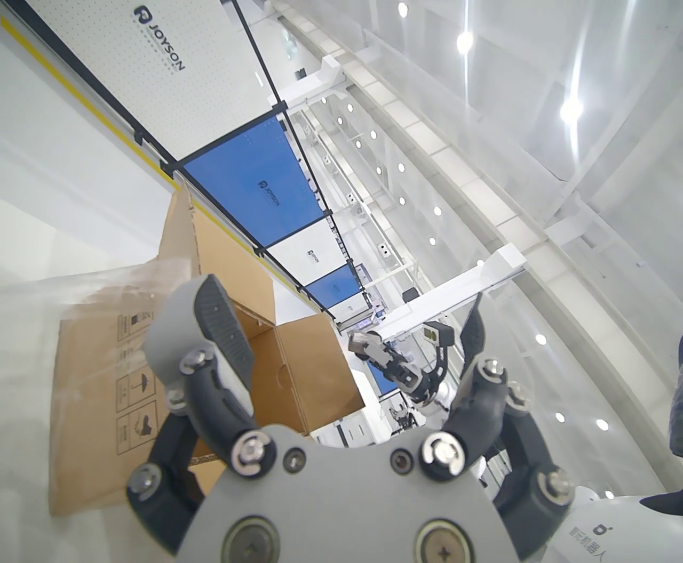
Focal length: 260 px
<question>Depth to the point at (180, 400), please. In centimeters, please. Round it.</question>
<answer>Approx. 8 centimeters</answer>
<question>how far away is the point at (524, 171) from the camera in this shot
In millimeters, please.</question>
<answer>Approx. 4659 millimeters</answer>
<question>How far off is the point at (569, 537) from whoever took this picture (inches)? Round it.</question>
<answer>Approx. 12 inches</answer>
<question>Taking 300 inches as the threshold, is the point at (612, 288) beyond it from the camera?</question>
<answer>No</answer>
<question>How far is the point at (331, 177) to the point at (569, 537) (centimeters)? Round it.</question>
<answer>Approx. 848 centimeters</answer>
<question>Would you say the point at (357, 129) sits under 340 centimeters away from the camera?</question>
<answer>No</answer>
